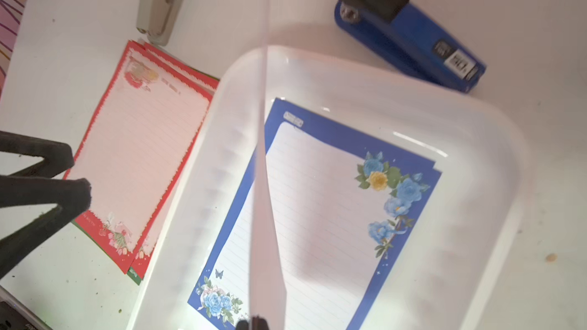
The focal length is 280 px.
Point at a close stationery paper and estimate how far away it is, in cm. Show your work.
Pixel: (152, 108)
Endpoints: (97, 244), (169, 56)
Size in the image = sqrt((169 - 97)^2 + (244 - 56)^2) = 201 px
Real size: about 26.8 cm
Depth = focal length * real size / size in the image = 280 * 26.8 / 201 = 37.3 cm
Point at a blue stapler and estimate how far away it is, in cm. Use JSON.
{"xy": [377, 15], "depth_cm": 24.7}
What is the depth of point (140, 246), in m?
0.37
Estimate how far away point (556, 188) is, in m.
0.23
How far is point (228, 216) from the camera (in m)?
0.33
